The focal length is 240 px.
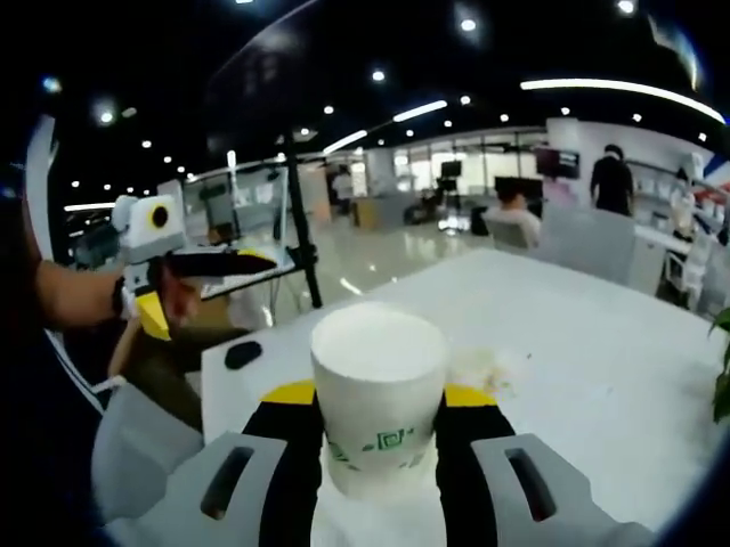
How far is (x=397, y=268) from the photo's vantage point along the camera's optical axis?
3.462 m

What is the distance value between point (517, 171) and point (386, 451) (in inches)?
242.92

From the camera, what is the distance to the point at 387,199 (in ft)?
17.508

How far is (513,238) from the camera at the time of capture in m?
1.629

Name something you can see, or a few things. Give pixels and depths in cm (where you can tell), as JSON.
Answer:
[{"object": "upright white paper cup", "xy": [376, 362], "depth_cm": 7.0}, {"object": "black stand", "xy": [299, 228], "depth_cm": 72.9}, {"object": "white table", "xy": [593, 365]}]

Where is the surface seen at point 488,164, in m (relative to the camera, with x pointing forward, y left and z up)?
(5.012, -2.746, 2.769)

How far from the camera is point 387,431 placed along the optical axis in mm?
70

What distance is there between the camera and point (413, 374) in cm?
6.6

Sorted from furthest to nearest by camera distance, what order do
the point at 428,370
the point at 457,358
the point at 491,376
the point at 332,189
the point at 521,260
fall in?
the point at 332,189
the point at 521,260
the point at 457,358
the point at 491,376
the point at 428,370

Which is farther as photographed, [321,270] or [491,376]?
[321,270]

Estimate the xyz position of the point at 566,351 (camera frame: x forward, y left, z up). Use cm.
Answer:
(37.6, -40.0, -15.6)

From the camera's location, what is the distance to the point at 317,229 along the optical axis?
6487 mm

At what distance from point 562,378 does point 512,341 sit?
15.1 centimetres

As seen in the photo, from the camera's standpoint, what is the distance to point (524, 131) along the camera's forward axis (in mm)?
4006

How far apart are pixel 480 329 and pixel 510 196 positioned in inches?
56.52

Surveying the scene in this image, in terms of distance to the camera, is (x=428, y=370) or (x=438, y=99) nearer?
(x=428, y=370)

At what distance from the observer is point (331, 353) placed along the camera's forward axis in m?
0.075

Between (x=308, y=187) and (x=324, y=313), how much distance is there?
6094 mm
